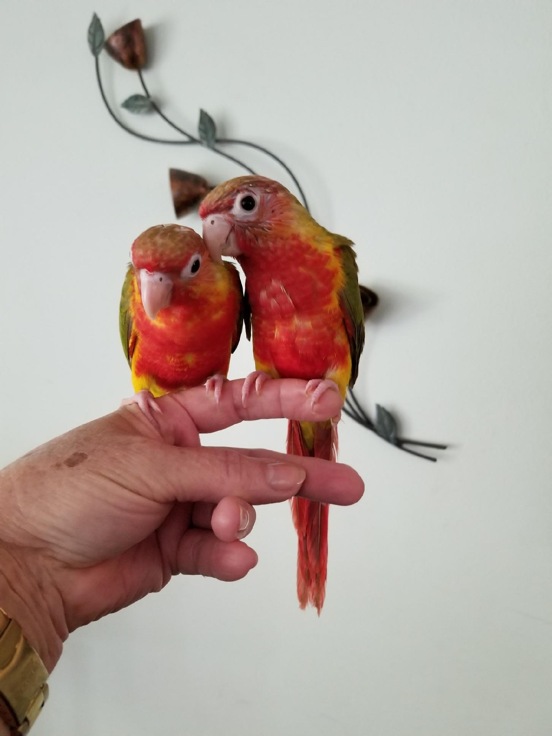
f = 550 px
I need to know: is the metal vine stem nearer the camera than the red and yellow parrot located at (294, 323) is? Yes or no?
Answer: No.
Could you estimate how far point (205, 488) is from the camera?
Answer: 242 millimeters.
Am I right that point (282, 584) is closer to the camera than point (430, 214), or not? Yes or no?
Answer: No.
What's the range from the camera to point (535, 616)?
Answer: 415 millimeters.
